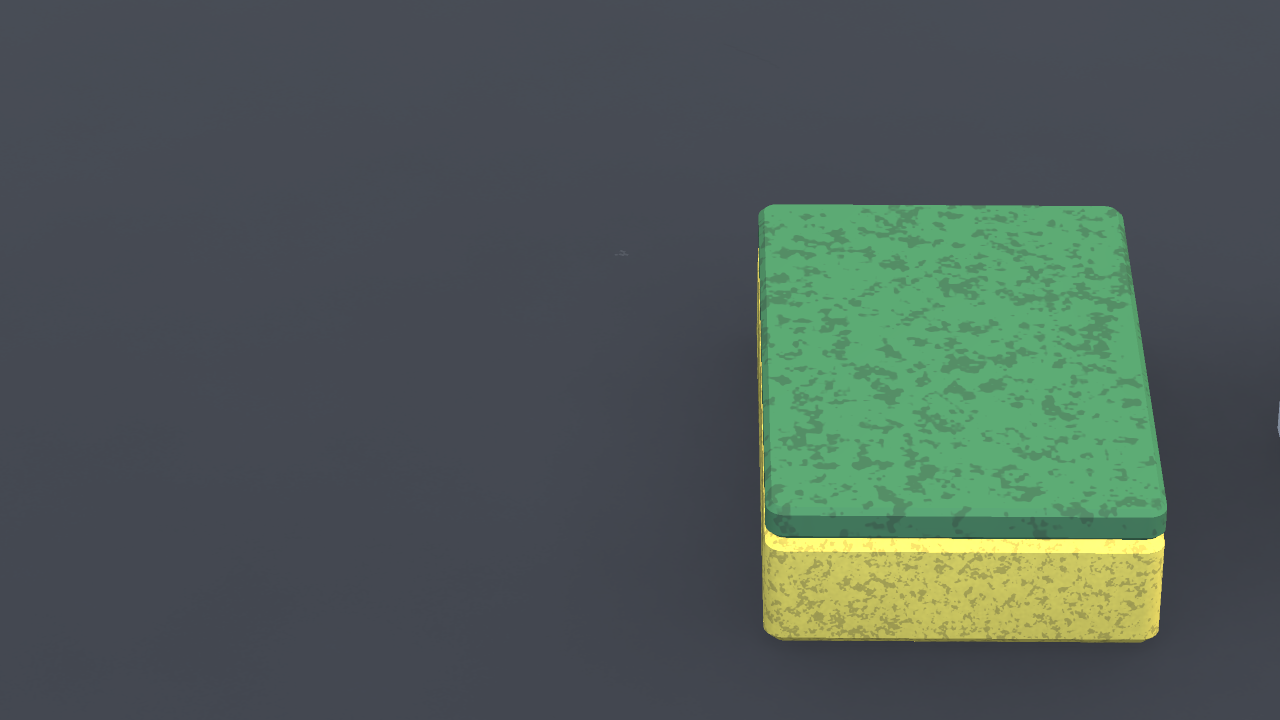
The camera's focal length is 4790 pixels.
Does the sponge located at (x=954, y=426) fall at a range of less than 40 cm from the camera? Yes or no?
Answer:
no
Does the surface at (x=971, y=334) fall at a range of less than 50 cm from the camera? Yes or no?
Answer:
no
Does the surface at (x=970, y=42) fall at a range of less than 70 cm from the camera? Yes or no?
Answer:
no
Does the surface at (x=103, y=473) fall at a range of less than 200 cm from the camera? Yes or no?
Answer:
yes
Does the surface at (x=911, y=396) fall at a range of less than 160 cm from the camera? Yes or no?
Answer:
yes
Does the surface at (x=783, y=579) fall at a range of less than 100 cm from the camera? Yes or no?
Answer:
yes
How far from the camera would you say the surface at (x=408, y=74) is?
Answer:
95.8 cm
